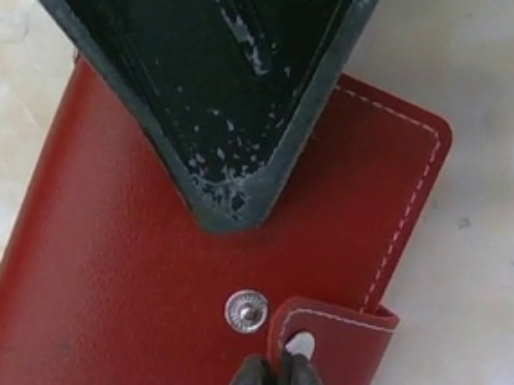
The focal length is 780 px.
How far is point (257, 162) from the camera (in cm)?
13.2
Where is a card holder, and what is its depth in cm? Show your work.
Location: (137, 303)
Opposite edges: (15, 223), (383, 352)
Span in pixels = √((383 − 15)² + (352 − 223)²) = 390 px
Physical span ≈ 7.8 cm
Distance from the camera = focal length × physical span ÷ span in pixels = 780 × 7.8 ÷ 390 = 15.6 cm
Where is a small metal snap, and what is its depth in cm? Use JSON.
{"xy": [248, 303], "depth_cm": 15.8}
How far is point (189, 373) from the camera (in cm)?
16.0
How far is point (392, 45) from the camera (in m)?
0.171
